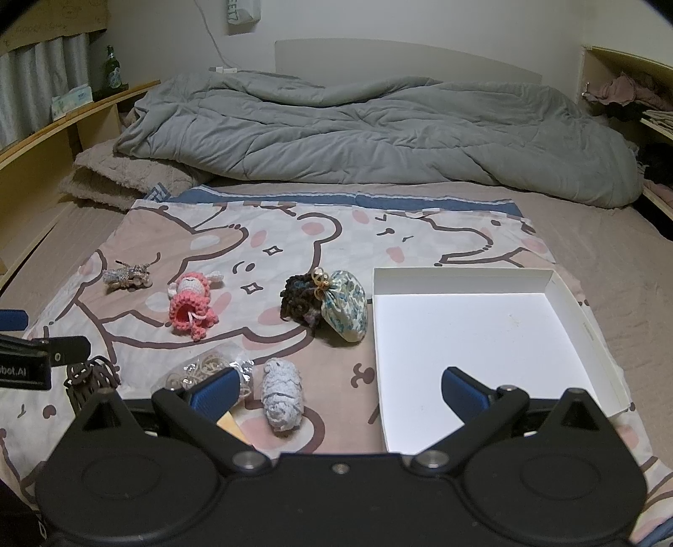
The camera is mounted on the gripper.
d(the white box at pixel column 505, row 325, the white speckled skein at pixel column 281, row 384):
32.8 cm
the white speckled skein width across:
4.4 cm
